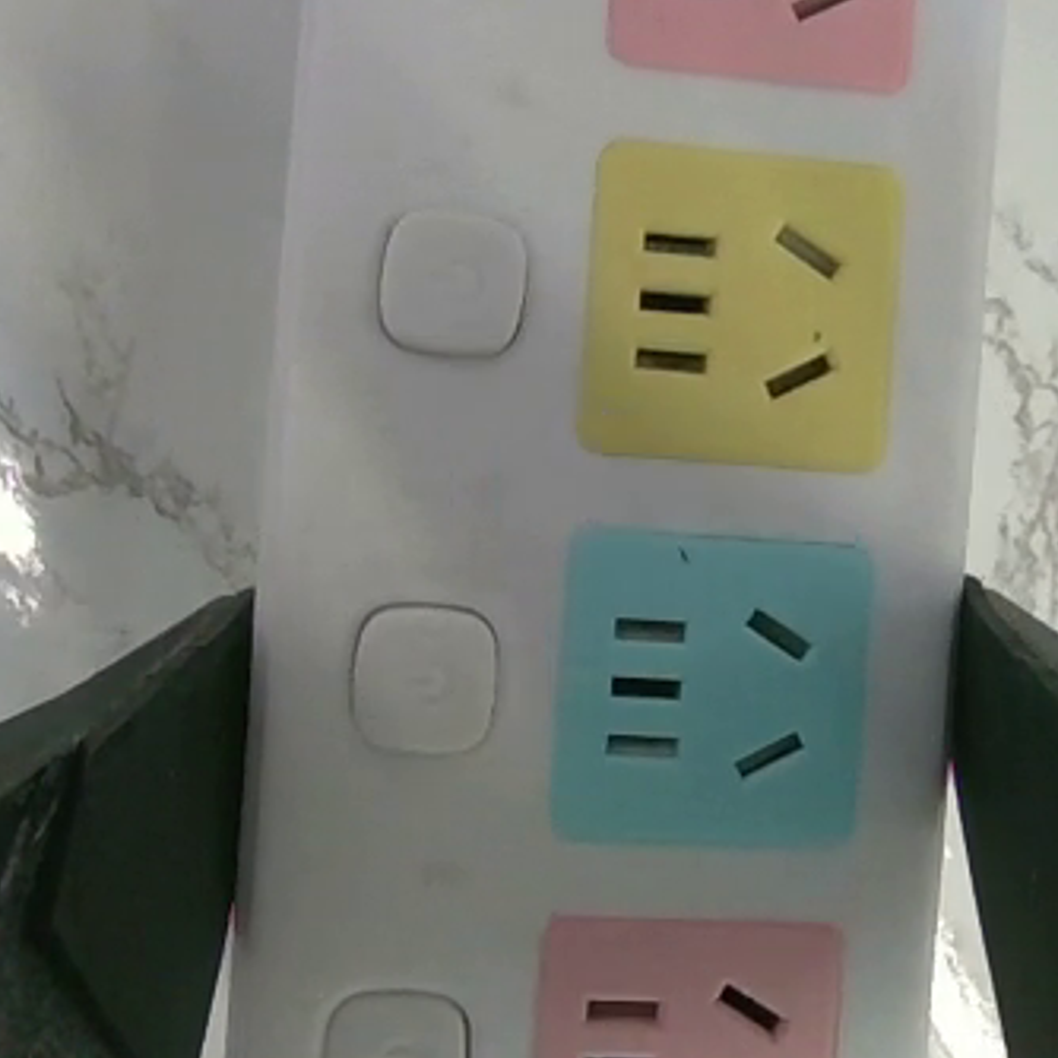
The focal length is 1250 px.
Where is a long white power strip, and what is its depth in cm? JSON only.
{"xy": [619, 451], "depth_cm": 12.9}
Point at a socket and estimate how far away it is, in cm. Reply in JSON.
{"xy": [688, 1034], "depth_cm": 13.2}
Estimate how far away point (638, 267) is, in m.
0.13
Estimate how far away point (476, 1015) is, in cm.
12.9
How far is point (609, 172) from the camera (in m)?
0.13
